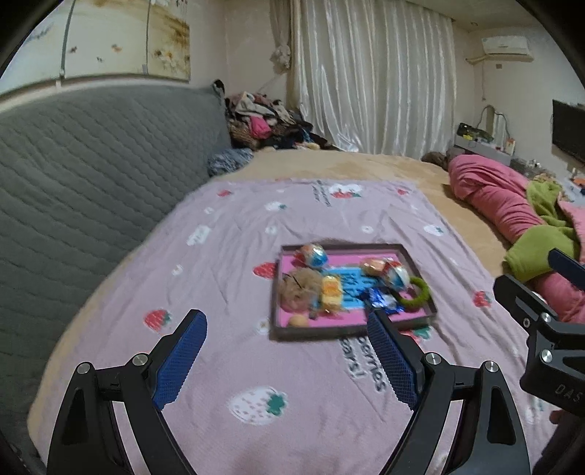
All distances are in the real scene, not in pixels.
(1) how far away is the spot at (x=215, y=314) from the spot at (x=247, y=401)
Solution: 182 mm.
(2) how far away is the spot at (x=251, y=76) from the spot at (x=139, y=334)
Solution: 2766 mm.
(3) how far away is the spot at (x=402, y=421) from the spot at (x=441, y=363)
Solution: 267 mm.
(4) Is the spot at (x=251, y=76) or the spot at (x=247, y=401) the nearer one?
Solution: The spot at (x=247, y=401).
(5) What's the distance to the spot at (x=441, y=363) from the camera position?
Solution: 64 mm.
